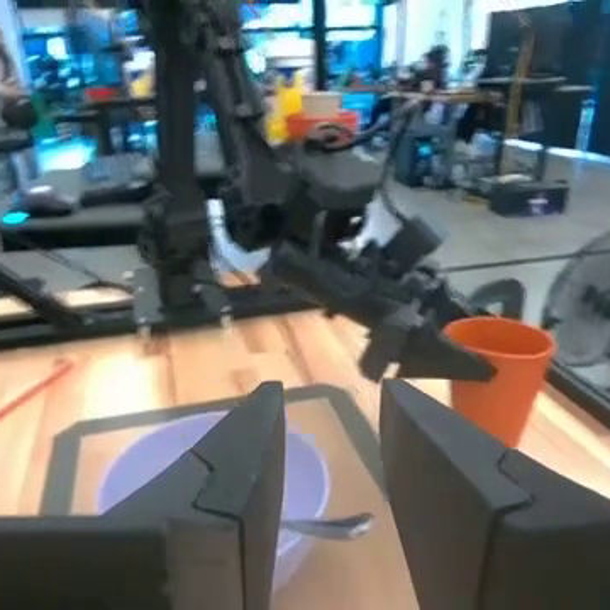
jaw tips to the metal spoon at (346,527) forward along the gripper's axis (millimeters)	133
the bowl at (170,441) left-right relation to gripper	left
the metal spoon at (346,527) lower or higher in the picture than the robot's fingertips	lower
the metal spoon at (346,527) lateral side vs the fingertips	right
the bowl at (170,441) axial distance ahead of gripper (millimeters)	253
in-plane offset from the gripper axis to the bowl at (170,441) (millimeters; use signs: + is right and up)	-96, -180
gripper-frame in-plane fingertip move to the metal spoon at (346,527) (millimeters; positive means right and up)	22, -152
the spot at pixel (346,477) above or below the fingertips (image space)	below
